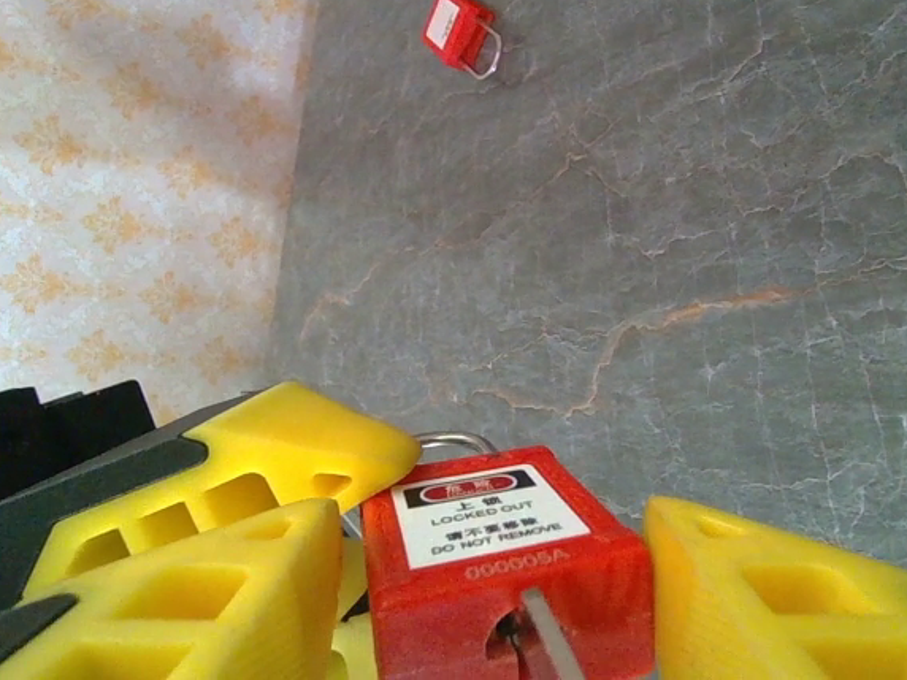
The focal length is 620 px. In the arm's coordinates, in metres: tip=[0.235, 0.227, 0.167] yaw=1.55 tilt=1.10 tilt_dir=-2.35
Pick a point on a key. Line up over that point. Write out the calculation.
Key: at (531, 637)
Where the gripper would land: (492, 527)
Offset right in the picture ≈ 0.011 m
Offset up in the picture ≈ -0.013 m
Picture right, in the arm's axes = (cos(yaw), sin(yaw)) = (cos(1.55), sin(1.55)) = (0.021, 1.000)
Picture up, in the arm's axes = (-sin(yaw), cos(yaw)) = (-1.000, 0.021)
Move = offset right × picture right + offset up × picture up = 0.011 × (0.021, 1.000) + (-0.013) × (-1.000, 0.021) = (0.013, 0.011) m
Target = tip + move = (0.235, 0.227) + (0.013, 0.011) = (0.248, 0.238) m
Length of the move = √(0.013² + 0.011²) = 0.017 m
Lined up already (within 0.02 m)? 0.017 < 0.02, so yes
